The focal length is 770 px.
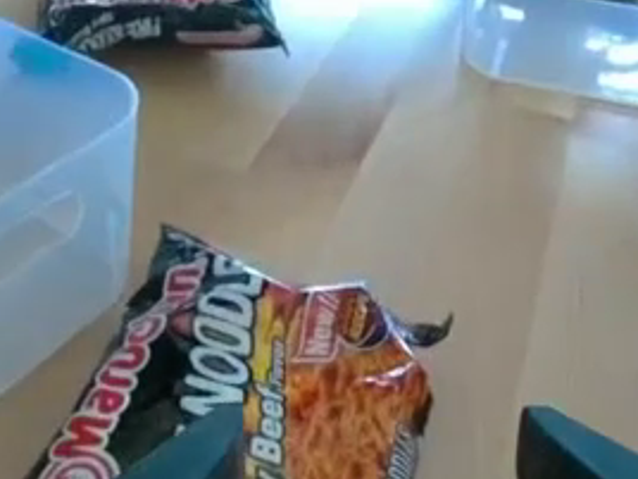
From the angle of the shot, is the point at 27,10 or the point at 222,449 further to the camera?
the point at 27,10

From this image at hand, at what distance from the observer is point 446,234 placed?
13.69 inches

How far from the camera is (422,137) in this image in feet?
1.33

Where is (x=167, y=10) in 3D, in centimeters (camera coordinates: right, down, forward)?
(-7.7, -11.5, 40.0)

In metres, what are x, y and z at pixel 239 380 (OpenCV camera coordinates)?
(-0.024, 0.042, 0.226)

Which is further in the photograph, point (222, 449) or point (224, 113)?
point (224, 113)

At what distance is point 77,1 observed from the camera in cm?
40.1

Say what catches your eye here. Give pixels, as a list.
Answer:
- dark Spicy Beef packet (251, 470)

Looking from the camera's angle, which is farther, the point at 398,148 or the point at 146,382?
the point at 398,148

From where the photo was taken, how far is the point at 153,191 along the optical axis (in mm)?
348

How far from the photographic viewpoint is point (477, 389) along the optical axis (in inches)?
11.19

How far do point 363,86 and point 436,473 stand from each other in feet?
0.80

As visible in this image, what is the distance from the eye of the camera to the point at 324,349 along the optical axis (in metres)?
0.24

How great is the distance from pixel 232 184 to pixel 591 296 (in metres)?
0.17

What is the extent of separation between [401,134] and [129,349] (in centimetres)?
21.7

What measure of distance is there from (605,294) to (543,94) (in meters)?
0.16

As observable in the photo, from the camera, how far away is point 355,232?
1.123 feet

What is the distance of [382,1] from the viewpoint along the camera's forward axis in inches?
20.46
